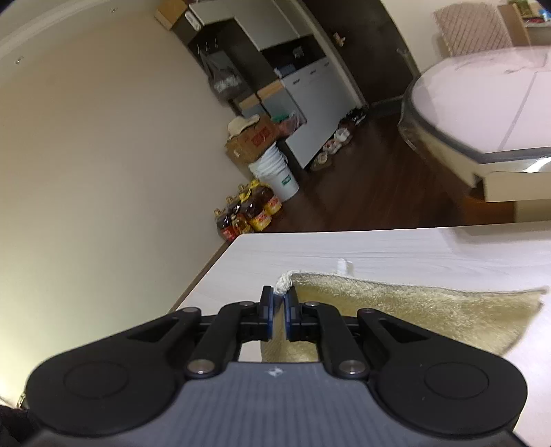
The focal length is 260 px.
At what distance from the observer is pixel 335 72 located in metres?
2.651

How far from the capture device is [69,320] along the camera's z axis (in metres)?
1.244

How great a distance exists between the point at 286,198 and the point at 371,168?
75.0cm

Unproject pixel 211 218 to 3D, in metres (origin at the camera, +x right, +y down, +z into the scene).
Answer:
(-0.511, -0.123, 1.999)

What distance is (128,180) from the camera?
1.558 metres

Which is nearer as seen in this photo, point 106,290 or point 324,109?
point 106,290

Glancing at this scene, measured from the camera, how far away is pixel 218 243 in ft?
6.684

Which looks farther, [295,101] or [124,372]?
[295,101]

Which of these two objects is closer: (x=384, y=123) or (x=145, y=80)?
(x=145, y=80)

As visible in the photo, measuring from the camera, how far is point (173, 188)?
1.791m

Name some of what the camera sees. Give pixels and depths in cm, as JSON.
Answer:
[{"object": "bucket", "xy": [275, 175], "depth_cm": 207.2}, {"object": "towel", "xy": [430, 309], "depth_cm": 20.7}]

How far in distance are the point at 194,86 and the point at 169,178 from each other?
86.6cm

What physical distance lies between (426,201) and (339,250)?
1.163 m

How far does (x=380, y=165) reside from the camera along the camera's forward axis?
181.0 centimetres

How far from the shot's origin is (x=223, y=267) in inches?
22.55

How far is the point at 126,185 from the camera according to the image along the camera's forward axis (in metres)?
1.550

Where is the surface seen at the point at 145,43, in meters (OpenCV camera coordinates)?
(-1.089, -1.587, 1.494)

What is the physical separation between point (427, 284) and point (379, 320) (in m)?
0.230
